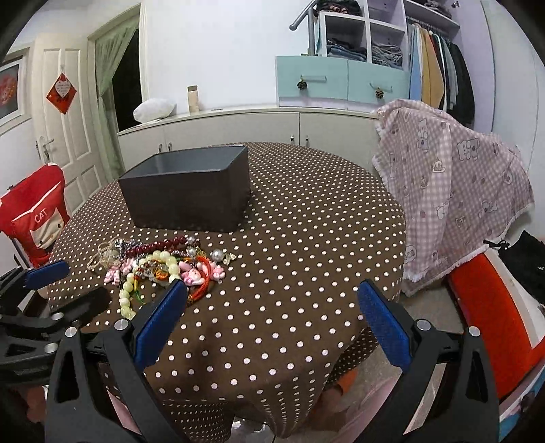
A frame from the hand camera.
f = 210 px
is the camera less than 34 cm away from pixel column 395, row 265
[1] No
[2] Yes
=> [2] Yes
Find the distance between pixel column 423, row 238 and the camera.
[1] 59 cm
[2] 33 cm
=> [1] 59 cm
depth check: pixel column 257, row 276 vs pixel column 130, row 151, which is farther
[1] pixel column 257, row 276
[2] pixel column 130, row 151
=> [2] pixel column 130, row 151
Pixel column 415, row 167 or pixel column 193, row 219, farther from camera?
[1] pixel column 415, row 167
[2] pixel column 193, row 219
=> [1] pixel column 415, row 167
Is pixel column 379, row 104 nearer than 200 cm to the camera or not?
[1] No
[2] Yes
=> [2] Yes
